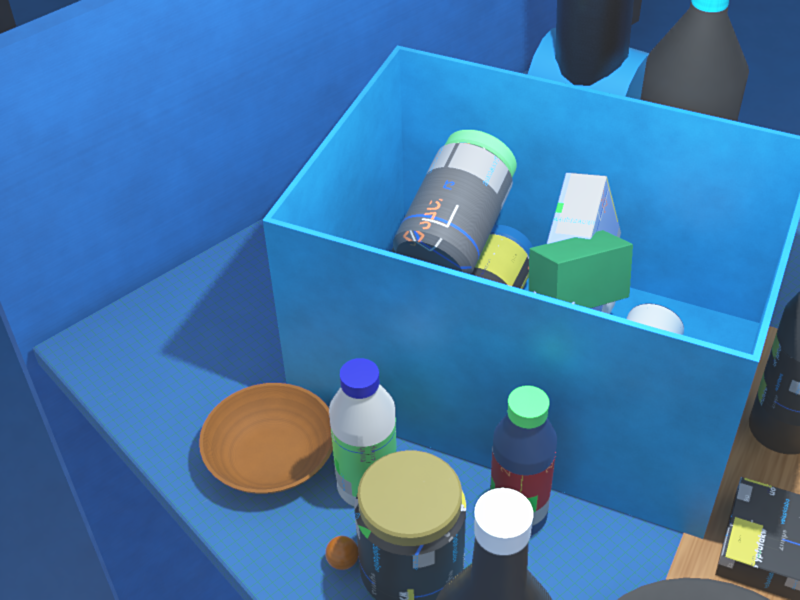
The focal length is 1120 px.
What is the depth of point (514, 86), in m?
1.01
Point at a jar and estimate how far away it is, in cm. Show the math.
Position in the image: (409, 526)
Edge pixels: (356, 525), (465, 525)
Apparent span = 465 − 356 = 109 px
Physical span ≈ 8.0 cm
Depth = focal length × physical span ÷ apparent span = 1120 × 8.0 ÷ 109 = 82.2 cm
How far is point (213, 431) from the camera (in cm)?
98.3
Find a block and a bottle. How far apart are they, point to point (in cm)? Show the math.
Block: at (582, 270), depth ≈ 88.9 cm
Bottle: at (360, 425), depth ≈ 87.2 cm
Difference in the image plane ≈ 21.3 cm
Depth difference = 88.9 − 87.2 = 1.7 cm
Distance = √(difference in the image plane² + depth difference²) = √(21.3² + 1.7²) = 21.4 cm
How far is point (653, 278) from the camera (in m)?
1.09
